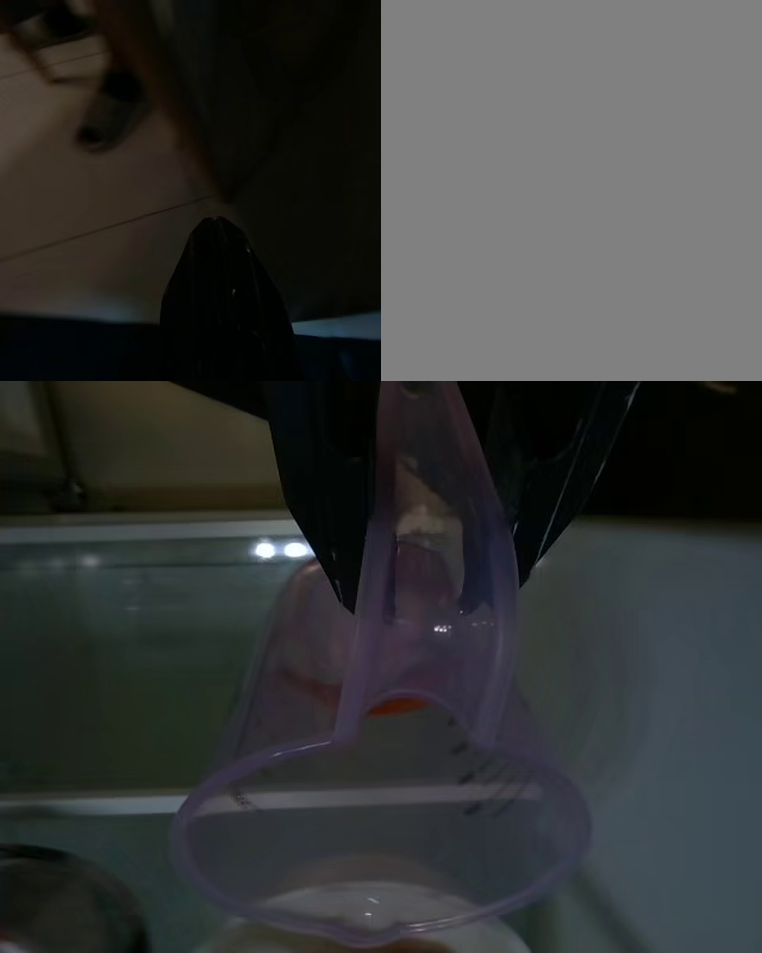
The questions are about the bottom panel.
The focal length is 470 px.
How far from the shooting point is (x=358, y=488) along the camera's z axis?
6.7 cm

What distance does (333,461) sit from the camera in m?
0.06

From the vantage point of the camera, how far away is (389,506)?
0.08 metres

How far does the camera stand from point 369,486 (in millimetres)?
67

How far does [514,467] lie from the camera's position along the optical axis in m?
0.07

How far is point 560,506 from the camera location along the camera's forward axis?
0.07 meters

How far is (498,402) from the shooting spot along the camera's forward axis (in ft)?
0.23
